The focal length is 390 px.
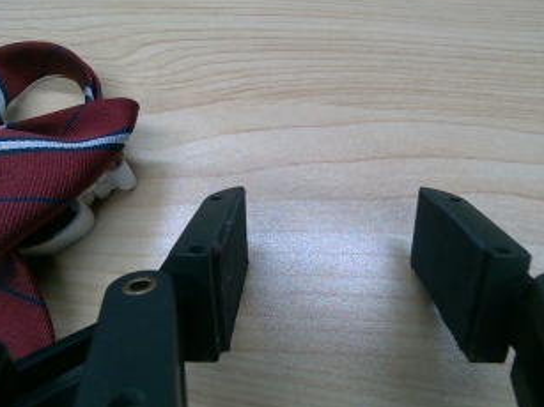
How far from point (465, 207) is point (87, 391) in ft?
0.249

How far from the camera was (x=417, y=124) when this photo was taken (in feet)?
0.438

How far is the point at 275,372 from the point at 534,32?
16.9cm

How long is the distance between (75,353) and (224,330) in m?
0.025

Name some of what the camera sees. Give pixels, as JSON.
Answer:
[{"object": "bow tie", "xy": [4, 179]}]

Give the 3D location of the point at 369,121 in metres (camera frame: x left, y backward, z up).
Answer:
(-0.035, -0.136, 0.029)

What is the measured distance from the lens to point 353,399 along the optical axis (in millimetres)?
93

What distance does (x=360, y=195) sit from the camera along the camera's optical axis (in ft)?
0.397

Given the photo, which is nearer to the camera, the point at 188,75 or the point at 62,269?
the point at 62,269

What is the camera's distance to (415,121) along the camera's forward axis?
0.135 metres

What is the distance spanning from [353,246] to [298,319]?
27 millimetres

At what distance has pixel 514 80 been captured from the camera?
0.142 meters

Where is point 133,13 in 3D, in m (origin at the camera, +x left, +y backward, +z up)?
(0.060, -0.172, 0.083)

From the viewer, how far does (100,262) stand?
0.115 metres

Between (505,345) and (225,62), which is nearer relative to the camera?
(505,345)

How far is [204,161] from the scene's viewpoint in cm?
13.1

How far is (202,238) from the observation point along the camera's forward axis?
75 millimetres

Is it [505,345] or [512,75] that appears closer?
[505,345]
